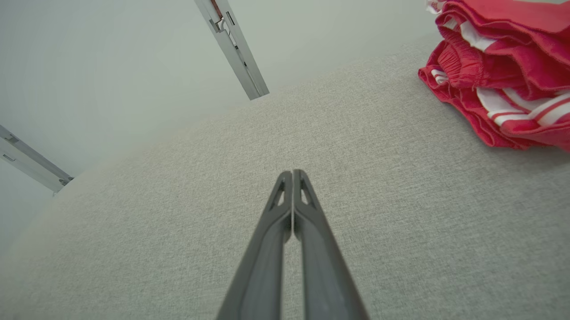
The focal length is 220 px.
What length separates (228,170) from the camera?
0.925 ft

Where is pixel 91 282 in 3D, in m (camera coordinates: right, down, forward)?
(-0.221, 0.143, 0.241)

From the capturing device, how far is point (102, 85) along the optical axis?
28.28 inches

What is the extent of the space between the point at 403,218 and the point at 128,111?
933mm

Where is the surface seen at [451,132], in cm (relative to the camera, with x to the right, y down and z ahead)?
(15.7, -2.5, 20.2)

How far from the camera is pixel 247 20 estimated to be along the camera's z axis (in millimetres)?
603

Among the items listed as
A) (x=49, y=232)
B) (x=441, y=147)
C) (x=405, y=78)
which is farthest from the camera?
(x=49, y=232)

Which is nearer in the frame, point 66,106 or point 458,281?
point 458,281

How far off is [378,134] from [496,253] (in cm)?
13.6

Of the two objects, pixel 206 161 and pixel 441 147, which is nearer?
pixel 441 147

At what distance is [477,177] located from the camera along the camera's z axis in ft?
0.55

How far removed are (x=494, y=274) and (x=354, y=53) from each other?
668 mm

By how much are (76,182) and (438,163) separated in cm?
71.7

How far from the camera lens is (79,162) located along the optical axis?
0.95 metres

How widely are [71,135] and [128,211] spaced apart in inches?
33.72

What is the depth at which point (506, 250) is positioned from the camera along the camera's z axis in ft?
0.43

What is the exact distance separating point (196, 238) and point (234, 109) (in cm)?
28.8

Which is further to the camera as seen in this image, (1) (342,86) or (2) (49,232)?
(2) (49,232)

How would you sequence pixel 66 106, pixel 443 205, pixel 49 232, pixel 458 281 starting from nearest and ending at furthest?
1. pixel 458 281
2. pixel 443 205
3. pixel 49 232
4. pixel 66 106

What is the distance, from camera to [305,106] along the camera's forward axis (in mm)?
327

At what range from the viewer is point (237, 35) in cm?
63.0

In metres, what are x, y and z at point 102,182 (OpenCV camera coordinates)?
(-0.358, 0.046, 0.422)

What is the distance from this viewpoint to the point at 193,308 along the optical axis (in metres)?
0.18
